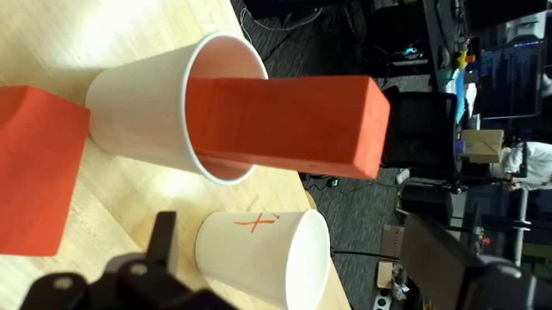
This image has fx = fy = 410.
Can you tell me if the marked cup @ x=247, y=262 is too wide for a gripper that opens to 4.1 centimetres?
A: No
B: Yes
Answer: B
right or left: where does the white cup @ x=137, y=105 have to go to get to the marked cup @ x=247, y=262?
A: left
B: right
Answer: B
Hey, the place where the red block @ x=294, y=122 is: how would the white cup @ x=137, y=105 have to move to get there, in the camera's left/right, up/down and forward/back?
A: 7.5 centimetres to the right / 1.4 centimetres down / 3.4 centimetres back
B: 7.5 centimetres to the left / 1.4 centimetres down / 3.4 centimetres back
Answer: A
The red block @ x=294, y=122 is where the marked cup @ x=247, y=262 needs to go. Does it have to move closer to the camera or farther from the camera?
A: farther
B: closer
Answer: B
